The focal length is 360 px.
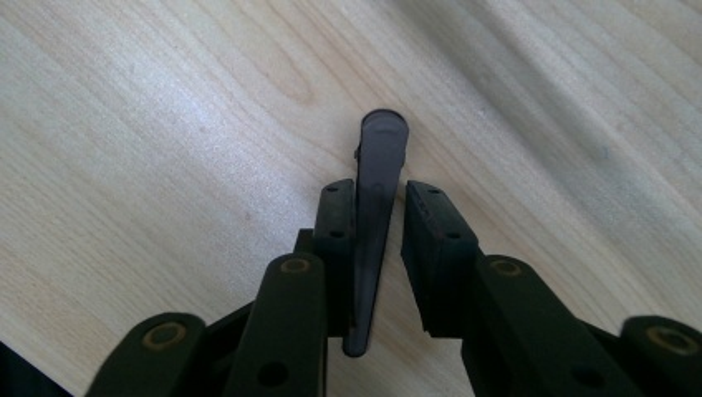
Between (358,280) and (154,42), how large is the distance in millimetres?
91

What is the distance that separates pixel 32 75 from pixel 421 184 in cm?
12.1

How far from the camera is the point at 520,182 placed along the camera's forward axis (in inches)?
4.24

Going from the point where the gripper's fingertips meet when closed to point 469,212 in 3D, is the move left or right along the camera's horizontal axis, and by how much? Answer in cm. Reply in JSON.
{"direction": "right", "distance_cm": 2.8}

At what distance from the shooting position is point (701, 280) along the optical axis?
0.111m

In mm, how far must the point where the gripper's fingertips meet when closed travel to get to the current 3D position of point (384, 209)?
23

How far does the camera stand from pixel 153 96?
10.8cm

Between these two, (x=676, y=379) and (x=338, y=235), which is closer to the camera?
(x=676, y=379)

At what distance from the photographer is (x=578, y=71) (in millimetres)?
102

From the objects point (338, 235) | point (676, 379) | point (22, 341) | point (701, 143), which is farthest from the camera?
point (22, 341)

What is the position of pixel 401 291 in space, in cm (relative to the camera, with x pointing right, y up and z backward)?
(1.6, -3.0, -11.4)

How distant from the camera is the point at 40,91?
4.29 inches

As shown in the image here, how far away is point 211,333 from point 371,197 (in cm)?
4.6

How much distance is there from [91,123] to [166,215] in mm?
36

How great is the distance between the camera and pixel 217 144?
0.109 meters

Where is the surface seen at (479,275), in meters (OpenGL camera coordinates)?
(0.025, -0.015, -0.069)

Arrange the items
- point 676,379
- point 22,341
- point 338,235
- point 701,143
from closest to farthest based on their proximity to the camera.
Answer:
point 676,379, point 338,235, point 701,143, point 22,341

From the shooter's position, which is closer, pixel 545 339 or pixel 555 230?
pixel 545 339

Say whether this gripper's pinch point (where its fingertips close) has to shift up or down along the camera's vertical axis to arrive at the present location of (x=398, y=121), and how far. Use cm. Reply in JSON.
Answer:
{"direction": "up", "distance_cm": 2.6}

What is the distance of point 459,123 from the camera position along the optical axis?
105mm

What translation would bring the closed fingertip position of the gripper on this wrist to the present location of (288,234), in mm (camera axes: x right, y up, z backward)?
(-28, -5, -1)

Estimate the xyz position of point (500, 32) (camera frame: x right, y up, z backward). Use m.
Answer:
(0.042, 0.047, -0.101)

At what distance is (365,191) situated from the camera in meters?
0.089

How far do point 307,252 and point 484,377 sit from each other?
0.142 feet

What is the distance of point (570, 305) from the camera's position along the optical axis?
11.4 centimetres

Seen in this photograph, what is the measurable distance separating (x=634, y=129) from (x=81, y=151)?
16.7 centimetres

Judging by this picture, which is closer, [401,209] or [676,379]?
[676,379]
